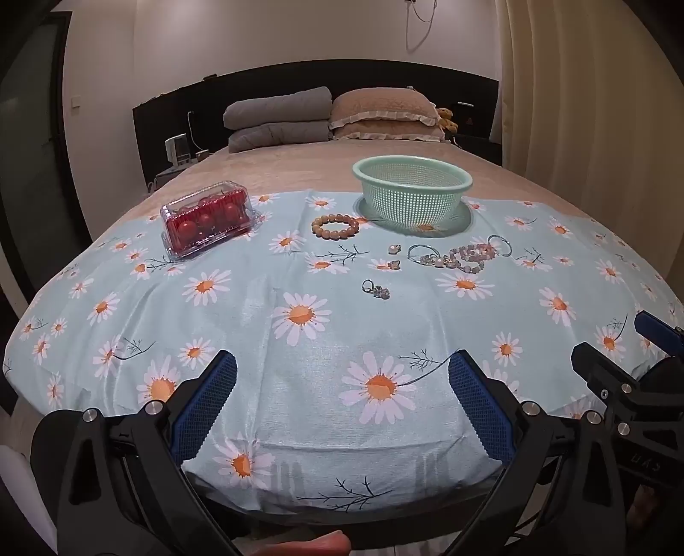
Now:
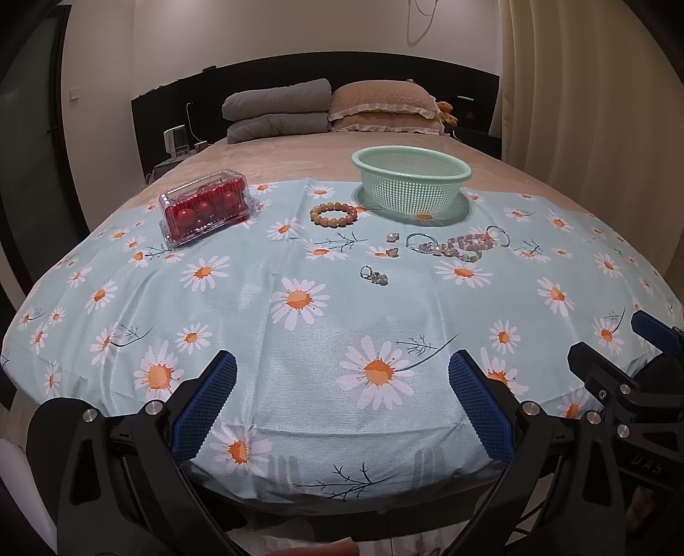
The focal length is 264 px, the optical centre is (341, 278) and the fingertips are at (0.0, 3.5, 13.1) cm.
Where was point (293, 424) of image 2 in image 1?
[295, 439]
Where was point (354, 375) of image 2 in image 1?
[356, 390]
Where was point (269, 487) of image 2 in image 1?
[272, 499]
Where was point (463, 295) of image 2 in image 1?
[465, 308]
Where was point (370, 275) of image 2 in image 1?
[372, 289]
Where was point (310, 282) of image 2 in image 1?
[312, 297]
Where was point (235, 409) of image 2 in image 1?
[238, 423]
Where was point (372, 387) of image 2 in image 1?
[375, 402]
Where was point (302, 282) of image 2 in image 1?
[304, 297]
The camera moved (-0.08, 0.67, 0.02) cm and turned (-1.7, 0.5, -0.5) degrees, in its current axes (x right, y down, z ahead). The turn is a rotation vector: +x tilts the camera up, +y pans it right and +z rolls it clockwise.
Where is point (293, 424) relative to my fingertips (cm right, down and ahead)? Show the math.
In image 1: (295, 439)
Lens distortion: too large to triangulate
Depth ~ 17.1 cm
Right of the camera ~ -3.6 cm
Down from the camera ~ 10.8 cm
Offset = (right, down, depth) - fingertips = (-3.6, 10.8, 17.1) - (0.0, 3.5, 13.1) = (-3.6, 7.3, 4.0) cm
If I closed now, would that point be between the fingertips? no
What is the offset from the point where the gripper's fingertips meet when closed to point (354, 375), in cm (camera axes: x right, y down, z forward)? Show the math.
In image 1: (356, 390)
Lens distortion: small
Without the rotation = (356, 390) rotated by (1.7, -0.5, 0.5) degrees = (353, 381)
Shift in y = 381 - 375 = 6 px, too small to triangulate
Depth ~ 19.5 cm
Right of the camera ~ 1.0 cm
Down from the camera ~ 7.5 cm
Offset = (right, down, depth) - fingertips = (1.0, 7.5, 19.5) - (0.0, 3.5, 13.1) = (1.0, 4.0, 6.4) cm
If I closed now, would that point be between the fingertips? no
